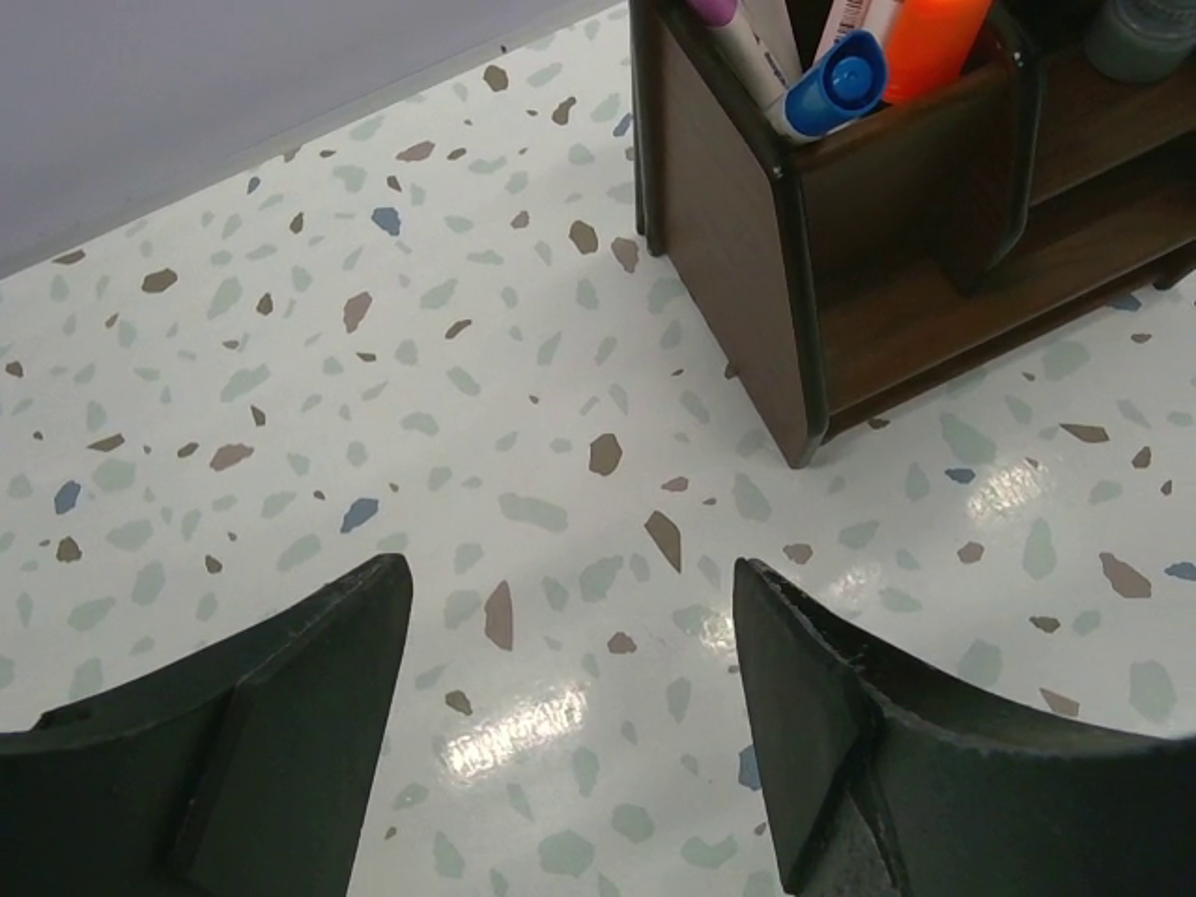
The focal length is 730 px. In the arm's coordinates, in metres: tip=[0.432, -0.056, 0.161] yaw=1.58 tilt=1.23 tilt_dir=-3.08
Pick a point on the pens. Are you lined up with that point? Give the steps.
Pens: at (834, 85)
Spot straight below the gripper: (640, 657)
Gap right in the image ≈ 0.063 m
Gap up in the image ≈ 0.105 m
Image right, in the arm's axes = (cos(yaw), sin(yaw)) = (cos(1.58), sin(1.58)) = (-0.009, 1.000)
Image up, in the arm's axes = (-sin(yaw), cos(yaw)) = (-1.000, -0.009)
Move = gap right × image right + gap up × image up = 0.063 × (-0.009, 1.000) + 0.105 × (-1.000, -0.009) = (-0.106, 0.062) m
Target = tip + move = (0.432, -0.056) + (-0.106, 0.062) = (0.326, 0.006) m
Length of the move = √((-0.106)² + 0.062²) = 0.123 m
Lined up (within 0.02 m)? 0.123 ≥ 0.02, so no
